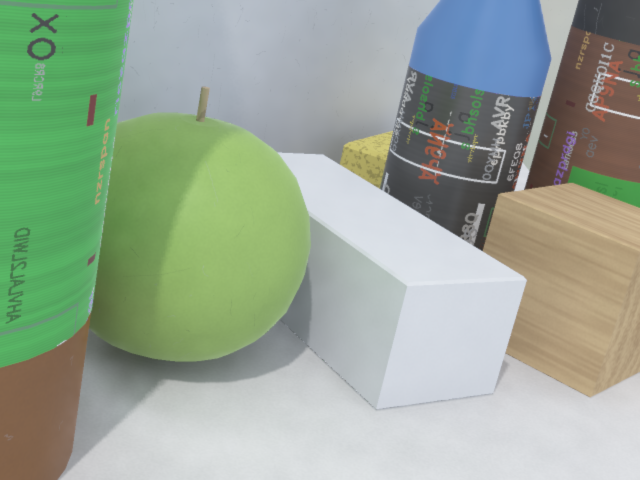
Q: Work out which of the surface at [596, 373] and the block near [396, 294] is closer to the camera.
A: The block near [396, 294], I think.
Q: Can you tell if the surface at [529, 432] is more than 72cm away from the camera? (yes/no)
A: No.
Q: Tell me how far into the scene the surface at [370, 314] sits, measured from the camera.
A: Roughly 29.3cm from the viewpoint.
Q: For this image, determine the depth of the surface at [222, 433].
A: The surface at [222, 433] sits about 26.2cm away.
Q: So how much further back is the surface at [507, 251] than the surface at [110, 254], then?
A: The gap is 9.0cm.
